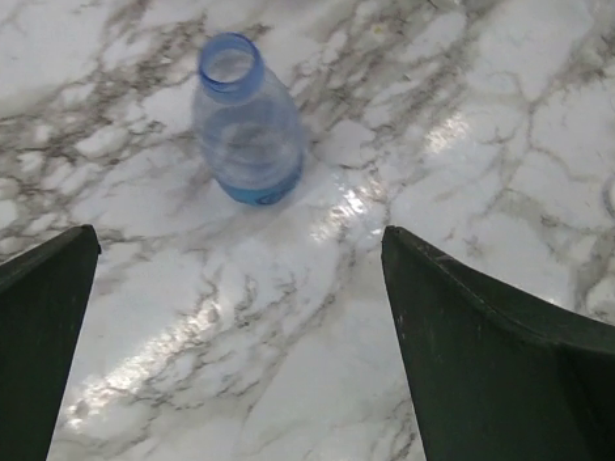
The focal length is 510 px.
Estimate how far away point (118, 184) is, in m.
0.39
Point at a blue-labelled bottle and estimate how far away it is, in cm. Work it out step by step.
Location: (247, 127)
Opposite edges: (196, 134), (294, 104)
Size in pixels = √((294 - 196)² + (134 - 104)²) = 102 px
Real size ≈ 5.7 cm
Depth = focal length × real size / size in pixels = 510 × 5.7 / 102 = 28.5 cm
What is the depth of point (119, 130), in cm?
40.0
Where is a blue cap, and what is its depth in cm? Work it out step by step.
Location: (230, 66)
Opposite edges: (230, 33), (230, 102)
Size in pixels = 102 - 33 = 69 px
Real size ≈ 3.3 cm
Depth = focal length × real size / size in pixels = 510 × 3.3 / 69 = 24.4 cm
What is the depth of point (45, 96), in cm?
41.0
